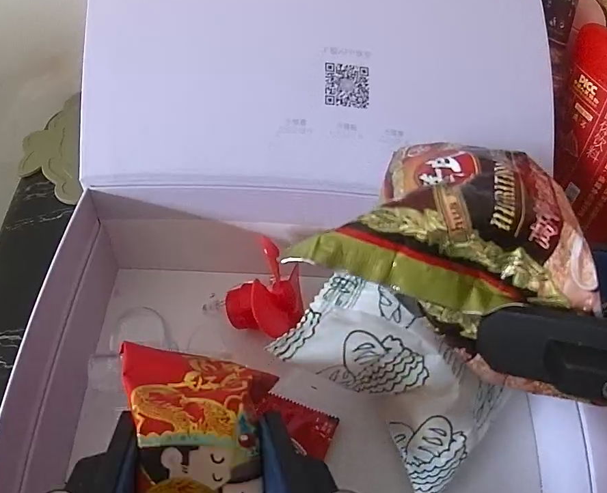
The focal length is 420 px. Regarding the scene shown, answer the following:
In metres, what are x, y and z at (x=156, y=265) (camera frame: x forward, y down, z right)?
(0.199, 0.009, -0.072)

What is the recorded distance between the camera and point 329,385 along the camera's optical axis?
17.3 centimetres

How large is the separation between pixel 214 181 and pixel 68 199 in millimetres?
130

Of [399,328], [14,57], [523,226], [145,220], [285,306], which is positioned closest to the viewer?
[523,226]

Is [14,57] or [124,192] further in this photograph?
[14,57]

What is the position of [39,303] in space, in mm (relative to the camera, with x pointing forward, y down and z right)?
(121, 18, -88)

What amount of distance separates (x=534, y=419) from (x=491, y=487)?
0.04 m

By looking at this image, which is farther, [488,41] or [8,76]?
[8,76]

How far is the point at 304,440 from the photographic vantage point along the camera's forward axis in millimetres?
152

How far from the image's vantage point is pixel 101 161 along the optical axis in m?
0.16

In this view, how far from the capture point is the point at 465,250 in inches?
3.69

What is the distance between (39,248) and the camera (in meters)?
0.21

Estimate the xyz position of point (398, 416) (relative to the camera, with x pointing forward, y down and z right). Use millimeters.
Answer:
(142, 59, 37)

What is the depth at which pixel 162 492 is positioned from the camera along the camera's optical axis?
0.09m

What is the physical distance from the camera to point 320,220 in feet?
0.61

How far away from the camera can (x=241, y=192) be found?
0.17m

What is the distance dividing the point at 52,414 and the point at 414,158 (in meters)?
0.15

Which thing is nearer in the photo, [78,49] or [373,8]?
[373,8]

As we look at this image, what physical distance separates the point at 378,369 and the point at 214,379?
5.5cm

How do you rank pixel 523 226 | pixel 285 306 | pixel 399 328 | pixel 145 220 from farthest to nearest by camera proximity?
pixel 145 220, pixel 285 306, pixel 399 328, pixel 523 226

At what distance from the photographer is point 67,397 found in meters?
0.13

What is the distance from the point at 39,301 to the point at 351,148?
134mm

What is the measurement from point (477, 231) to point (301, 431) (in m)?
0.11
